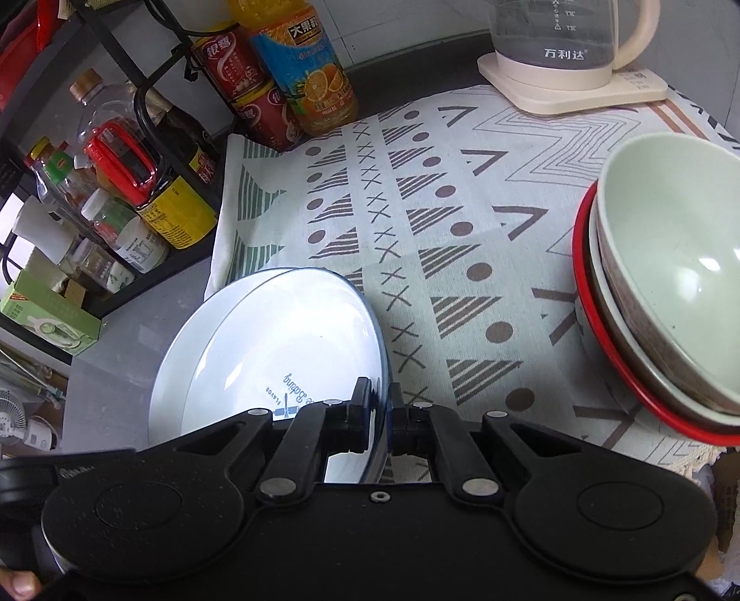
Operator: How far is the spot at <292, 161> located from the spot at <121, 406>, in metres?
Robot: 0.355 metres.
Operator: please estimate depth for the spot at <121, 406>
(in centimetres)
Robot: 30.3 centimetres.
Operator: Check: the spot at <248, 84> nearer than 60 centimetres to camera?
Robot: Yes.
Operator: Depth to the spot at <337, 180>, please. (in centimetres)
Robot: 33.2 centimetres.
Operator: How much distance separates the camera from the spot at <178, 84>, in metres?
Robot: 0.312 metres.
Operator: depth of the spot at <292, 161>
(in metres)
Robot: 0.374 metres.
